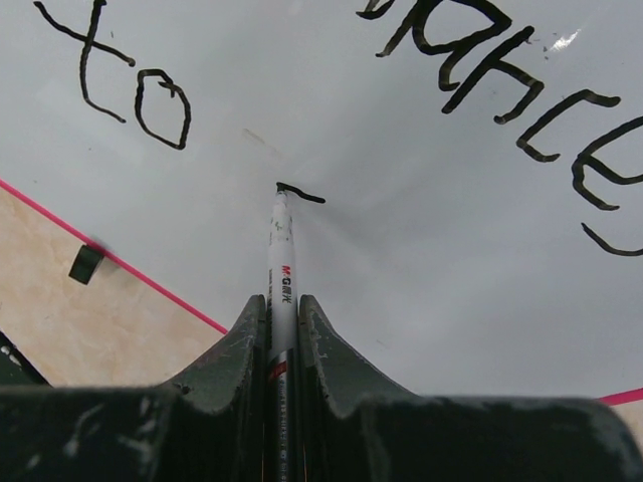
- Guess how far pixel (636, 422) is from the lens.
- It's 37.3 cm away.
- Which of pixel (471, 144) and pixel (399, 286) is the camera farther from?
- Pixel (399, 286) is the more distant one.
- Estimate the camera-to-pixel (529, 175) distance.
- Its depth is about 14.3 cm.
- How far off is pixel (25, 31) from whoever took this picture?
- Roughly 16.9 cm from the viewpoint.
